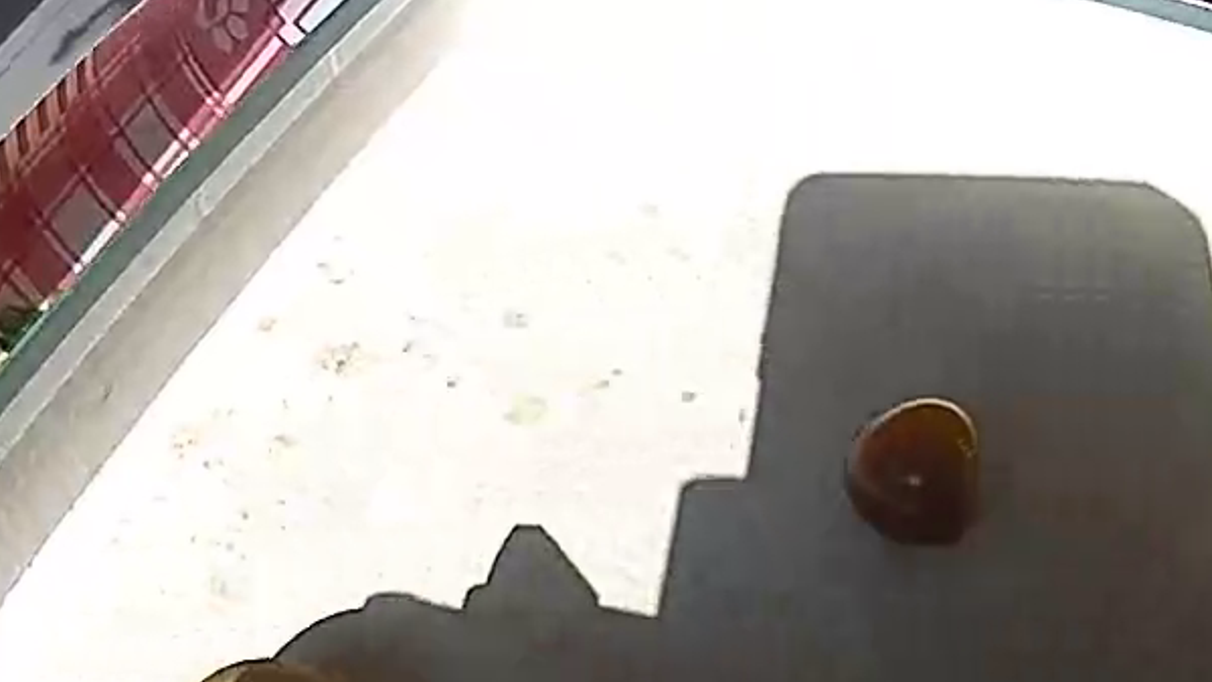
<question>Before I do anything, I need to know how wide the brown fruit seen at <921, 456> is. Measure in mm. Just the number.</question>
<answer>20</answer>
